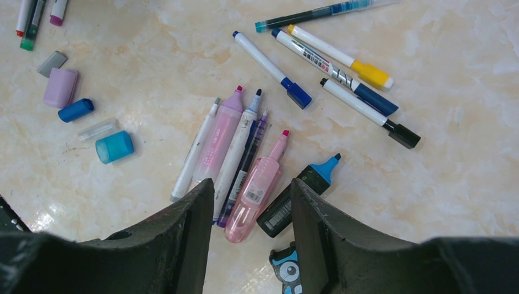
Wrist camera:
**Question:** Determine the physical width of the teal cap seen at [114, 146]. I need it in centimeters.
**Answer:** 2.5 centimeters.

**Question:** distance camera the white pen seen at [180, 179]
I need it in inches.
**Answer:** 10.1 inches.

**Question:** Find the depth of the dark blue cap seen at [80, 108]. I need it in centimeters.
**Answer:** 27.1 centimeters.

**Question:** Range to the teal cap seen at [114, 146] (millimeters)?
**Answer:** 265 millimeters.

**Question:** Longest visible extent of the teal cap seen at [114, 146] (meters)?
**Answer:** 0.035 meters.

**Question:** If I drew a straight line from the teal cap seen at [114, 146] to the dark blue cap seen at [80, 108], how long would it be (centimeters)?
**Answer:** 5.6 centimeters.

